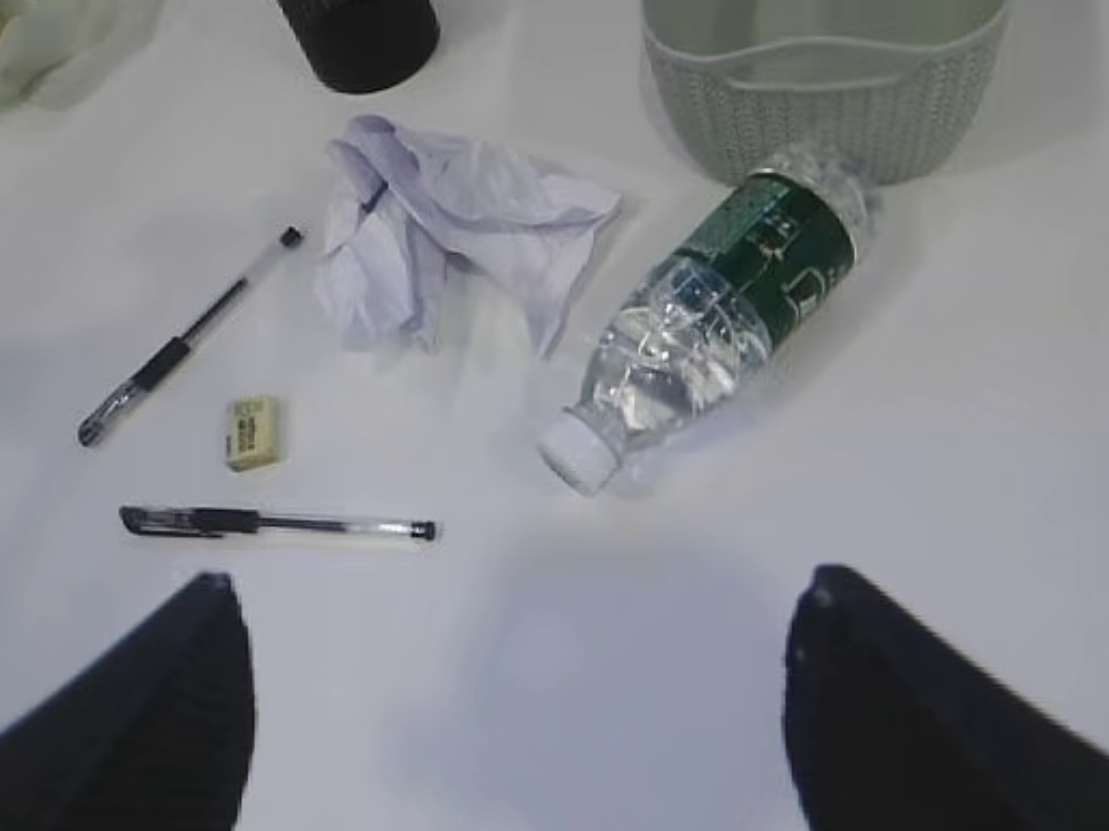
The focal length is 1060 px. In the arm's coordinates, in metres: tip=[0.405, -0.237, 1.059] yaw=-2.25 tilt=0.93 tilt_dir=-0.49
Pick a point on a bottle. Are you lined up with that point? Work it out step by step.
Bottle: pixel (721, 305)
Spot straight below the gripper: (703, 821)
Offset right in the picture ≈ 0.027 m
Offset up in the picture ≈ 0.183 m
Picture right, in the arm's axes = (cos(yaw), sin(yaw)) = (cos(-2.25), sin(-2.25)) = (-0.628, -0.778)
Picture up, in the arm's axes = (-sin(yaw), cos(yaw)) = (0.778, -0.628)
Move = offset right · picture right + offset up · picture up = 0.027 · (-0.628, -0.778) + 0.183 · (0.778, -0.628) = (0.125, -0.136) m
New position = tip + move = (0.405, -0.237) + (0.125, -0.136) = (0.530, -0.373) m
Distance to move = √(0.125² + (-0.136)²) = 0.185 m
Lined up (within 0.02 m)? 0.185 ≥ 0.02, so no
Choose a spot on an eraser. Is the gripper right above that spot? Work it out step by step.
Eraser: pixel (251, 441)
Spot straight below the gripper: (703, 821)
Offset right in the picture ≈ -0.190 m
Offset up in the picture ≈ 0.167 m
Picture right, in the arm's axes = (cos(yaw), sin(yaw)) = (cos(-2.25), sin(-2.25)) = (-0.628, -0.778)
Picture up, in the arm's axes = (-sin(yaw), cos(yaw)) = (0.778, -0.628)
Move = offset right · picture right + offset up · picture up = -0.190 · (-0.628, -0.778) + 0.167 · (0.778, -0.628) = (0.249, 0.043) m
New position = tip + move = (0.405, -0.237) + (0.249, 0.043) = (0.654, -0.194) m
Distance to move = √(0.249² + 0.043²) = 0.253 m
Lined up (within 0.02 m)? 0.253 ≥ 0.02, so no
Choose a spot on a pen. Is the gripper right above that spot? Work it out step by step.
Pen: pixel (160, 365)
Spot straight below the gripper: (703, 821)
Offset right in the picture ≈ -0.249 m
Offset up in the picture ≈ 0.219 m
Picture right, in the arm's axes = (cos(yaw), sin(yaw)) = (cos(-2.25), sin(-2.25)) = (-0.628, -0.778)
Picture up, in the arm's axes = (-sin(yaw), cos(yaw)) = (0.778, -0.628)
Move = offset right · picture right + offset up · picture up = -0.249 · (-0.628, -0.778) + 0.219 · (0.778, -0.628) = (0.327, 0.056) m
New position = tip + move = (0.405, -0.237) + (0.327, 0.056) = (0.732, -0.181) m
Distance to move = √(0.327² + 0.056²) = 0.332 m
Lined up (within 0.02 m)? 0.332 ≥ 0.02, so no
